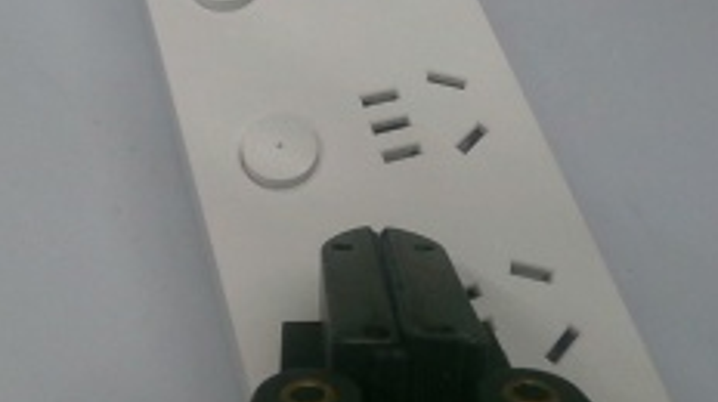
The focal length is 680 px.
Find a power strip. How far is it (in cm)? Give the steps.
Position in the image: (354, 115)
Endpoints: (220, 277), (536, 126)
Size in pixels = sqrt((536 - 220)^2 + (277 - 126)^2) = 350 px
Actual size ≈ 6.7 cm
Depth = focal length * actual size / size in pixels = 680 * 6.7 / 350 = 13.0 cm
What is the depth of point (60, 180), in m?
0.155
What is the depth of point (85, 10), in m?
0.173
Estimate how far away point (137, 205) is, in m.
0.154
